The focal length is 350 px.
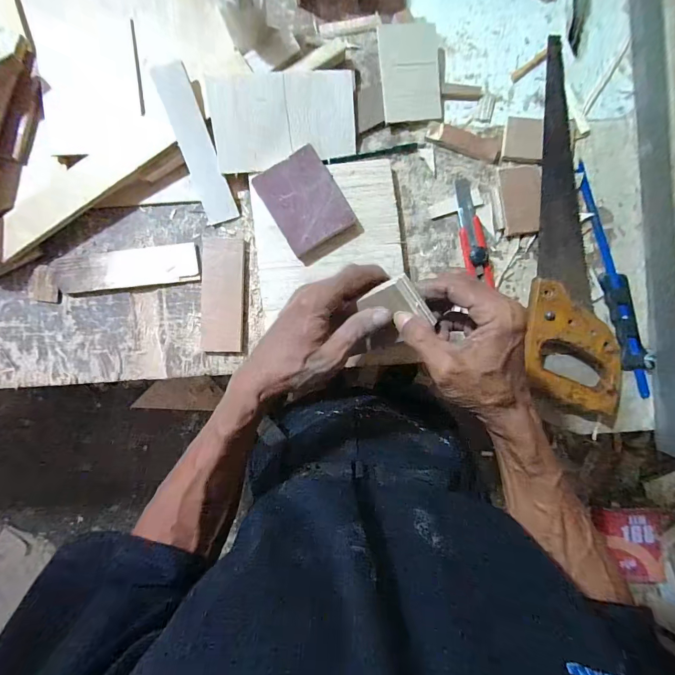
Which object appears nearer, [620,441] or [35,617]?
[35,617]

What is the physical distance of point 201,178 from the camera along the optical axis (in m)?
0.419

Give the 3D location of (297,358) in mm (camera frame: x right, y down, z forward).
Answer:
(-31, 16, 270)

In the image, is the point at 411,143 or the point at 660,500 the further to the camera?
the point at 660,500

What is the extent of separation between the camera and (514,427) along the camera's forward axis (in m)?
0.257

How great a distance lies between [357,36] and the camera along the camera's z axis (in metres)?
0.441

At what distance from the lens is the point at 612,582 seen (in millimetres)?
263

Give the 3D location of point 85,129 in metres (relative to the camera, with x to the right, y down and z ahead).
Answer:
(-0.299, -0.247, 0.417)

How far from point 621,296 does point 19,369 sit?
0.755 meters

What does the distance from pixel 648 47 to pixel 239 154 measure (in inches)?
19.73

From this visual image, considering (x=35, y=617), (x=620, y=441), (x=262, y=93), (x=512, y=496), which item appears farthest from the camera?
(x=620, y=441)

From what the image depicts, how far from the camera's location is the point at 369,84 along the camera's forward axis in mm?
437

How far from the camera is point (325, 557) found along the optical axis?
0.255 meters

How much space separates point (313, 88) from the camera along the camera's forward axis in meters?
0.402

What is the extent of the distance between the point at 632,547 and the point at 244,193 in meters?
1.604

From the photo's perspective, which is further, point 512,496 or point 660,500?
point 660,500

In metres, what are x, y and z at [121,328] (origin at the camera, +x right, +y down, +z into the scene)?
(-0.271, -0.012, 0.441)

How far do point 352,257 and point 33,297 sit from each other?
0.400m

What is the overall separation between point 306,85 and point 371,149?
10.0 cm

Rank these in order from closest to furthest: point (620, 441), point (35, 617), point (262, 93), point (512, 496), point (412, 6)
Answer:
point (35, 617) < point (512, 496) < point (262, 93) < point (412, 6) < point (620, 441)

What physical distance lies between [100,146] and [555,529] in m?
0.603

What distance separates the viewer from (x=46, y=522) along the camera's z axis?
4.648 feet

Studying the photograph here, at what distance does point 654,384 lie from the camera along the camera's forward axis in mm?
429
